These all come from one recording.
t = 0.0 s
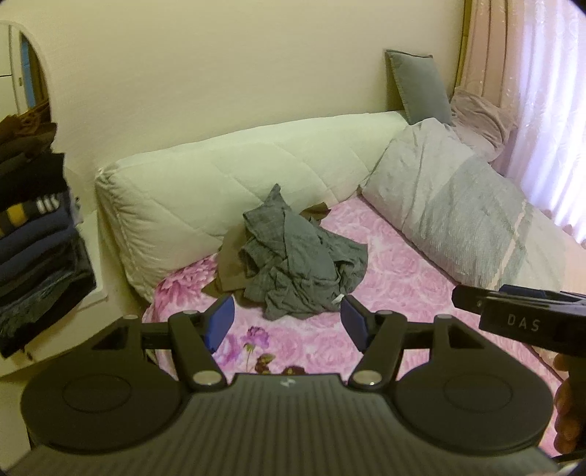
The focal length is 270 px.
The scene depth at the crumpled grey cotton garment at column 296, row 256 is 621 mm.
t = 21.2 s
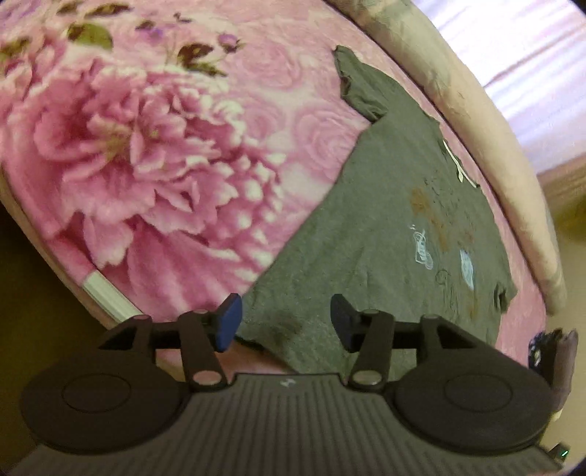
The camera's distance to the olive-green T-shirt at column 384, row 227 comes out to 305 mm.
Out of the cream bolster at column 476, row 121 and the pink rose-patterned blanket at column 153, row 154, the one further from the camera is the cream bolster.
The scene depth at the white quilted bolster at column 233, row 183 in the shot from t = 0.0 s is 730 mm.
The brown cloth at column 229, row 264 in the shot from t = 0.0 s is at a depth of 661 mm.
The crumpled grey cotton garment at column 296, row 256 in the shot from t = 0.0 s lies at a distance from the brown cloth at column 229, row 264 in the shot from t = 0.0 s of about 172 mm.
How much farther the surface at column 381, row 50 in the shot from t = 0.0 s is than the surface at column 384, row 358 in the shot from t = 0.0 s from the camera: 922 mm.
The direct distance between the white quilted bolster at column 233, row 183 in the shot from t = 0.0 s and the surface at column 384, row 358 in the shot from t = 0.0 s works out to 709 mm.
